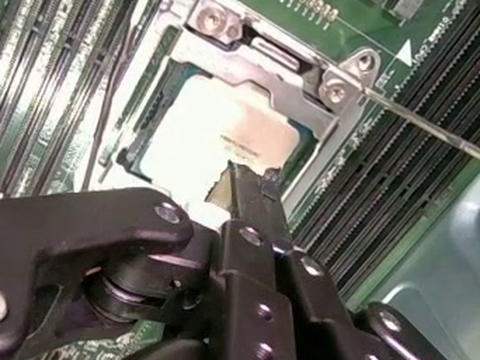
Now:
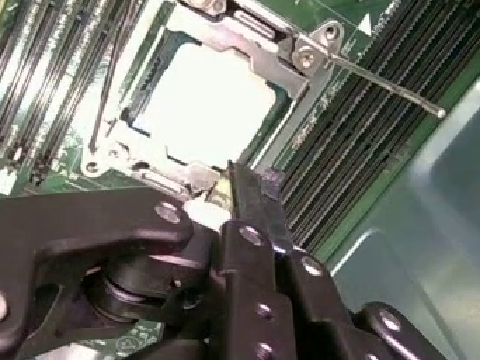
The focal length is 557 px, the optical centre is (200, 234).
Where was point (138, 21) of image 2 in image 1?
[137, 50]
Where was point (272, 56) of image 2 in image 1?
[296, 91]
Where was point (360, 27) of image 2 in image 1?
[398, 56]
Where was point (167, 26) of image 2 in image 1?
[172, 55]
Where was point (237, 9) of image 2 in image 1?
[256, 36]
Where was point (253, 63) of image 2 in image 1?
[273, 99]
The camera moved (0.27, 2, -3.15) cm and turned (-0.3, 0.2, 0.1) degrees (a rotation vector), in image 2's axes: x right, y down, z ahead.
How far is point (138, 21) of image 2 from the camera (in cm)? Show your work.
In image 1: (137, 50)
Lens distortion: small
Corrected for the turn = (137, 50) rotated by (0.3, -0.2, -0.1) degrees = (135, 47)
Disparity in y = 47 - 21 = 26 px
Pixels from centre = 47 - 234 = -187 px
Depth = (focal length · move down - pixels from centre · move ahead) / disparity = (557 · 2 - (-187) · (-3.15)) / 26 = (1114 - 589.05) / 26 = 524.95 / 26 = 20.2 cm
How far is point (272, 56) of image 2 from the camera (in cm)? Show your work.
In image 1: (296, 91)
Lens distortion: small
Corrected for the turn = (296, 91) rotated by (0.3, -0.2, -0.1) degrees = (294, 88)
Disparity in y = 88 - 56 = 32 px
Pixels from centre = 88 - 234 = -146 px
Depth = (focal length · move down - pixels from centre · move ahead) / disparity = (557 · 2 - (-146) · (-3.15)) / 32 = (1114 - 459.9) / 32 = 654.1 / 32 = 20.4 cm
